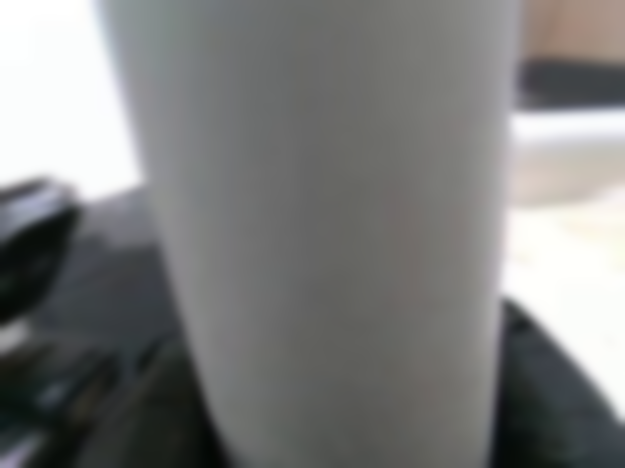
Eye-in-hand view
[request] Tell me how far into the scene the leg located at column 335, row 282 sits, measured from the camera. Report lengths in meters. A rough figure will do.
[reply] 0.05 m
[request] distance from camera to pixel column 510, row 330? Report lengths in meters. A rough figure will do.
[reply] 0.07 m
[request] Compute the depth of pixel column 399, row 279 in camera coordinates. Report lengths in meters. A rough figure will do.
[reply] 0.05 m
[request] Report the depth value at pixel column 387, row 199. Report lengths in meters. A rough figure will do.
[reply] 0.05 m
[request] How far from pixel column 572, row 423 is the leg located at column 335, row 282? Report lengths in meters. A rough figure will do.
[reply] 0.03 m
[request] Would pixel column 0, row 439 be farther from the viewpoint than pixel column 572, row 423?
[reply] yes
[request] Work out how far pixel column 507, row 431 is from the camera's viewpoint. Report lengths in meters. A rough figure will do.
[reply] 0.06 m
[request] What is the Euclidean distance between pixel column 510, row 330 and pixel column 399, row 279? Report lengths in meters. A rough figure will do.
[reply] 0.03 m
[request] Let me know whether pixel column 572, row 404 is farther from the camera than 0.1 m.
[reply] no
